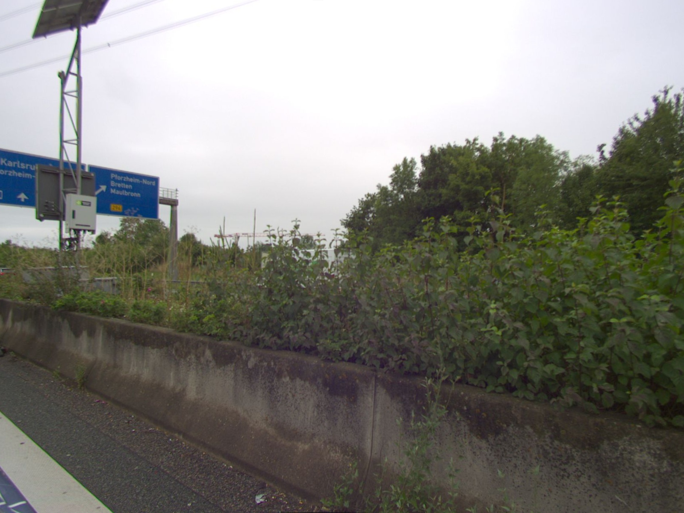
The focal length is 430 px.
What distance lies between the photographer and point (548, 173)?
90.1ft

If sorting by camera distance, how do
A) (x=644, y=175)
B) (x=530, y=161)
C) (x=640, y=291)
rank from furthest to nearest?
(x=530, y=161), (x=644, y=175), (x=640, y=291)

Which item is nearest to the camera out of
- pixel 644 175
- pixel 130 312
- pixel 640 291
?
pixel 640 291

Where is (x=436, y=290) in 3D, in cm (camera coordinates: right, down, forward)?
(64, 22, 295)

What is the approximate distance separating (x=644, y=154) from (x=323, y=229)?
25727 millimetres

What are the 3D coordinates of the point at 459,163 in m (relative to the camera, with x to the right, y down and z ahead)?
(8.89, -6.85, 32.77)

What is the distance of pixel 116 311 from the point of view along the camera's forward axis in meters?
5.30

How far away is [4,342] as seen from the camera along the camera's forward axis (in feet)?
23.2

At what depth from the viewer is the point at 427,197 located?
116 feet

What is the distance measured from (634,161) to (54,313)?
29.7 meters

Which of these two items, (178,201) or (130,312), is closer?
(130,312)

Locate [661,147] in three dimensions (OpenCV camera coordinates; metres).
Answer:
(16.28, -5.41, 22.65)

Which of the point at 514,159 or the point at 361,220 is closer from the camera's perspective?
the point at 514,159

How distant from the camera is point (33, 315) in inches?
260

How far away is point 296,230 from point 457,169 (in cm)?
3159

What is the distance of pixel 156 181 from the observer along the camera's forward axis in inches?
1649

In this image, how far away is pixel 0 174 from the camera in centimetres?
3178

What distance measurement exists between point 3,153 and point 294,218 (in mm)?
39103

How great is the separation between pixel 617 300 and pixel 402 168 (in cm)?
3602

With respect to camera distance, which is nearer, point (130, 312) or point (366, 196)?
point (130, 312)

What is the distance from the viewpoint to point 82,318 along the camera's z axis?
5341 millimetres

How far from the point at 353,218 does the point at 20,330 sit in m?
38.0

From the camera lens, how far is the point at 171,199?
44535 mm
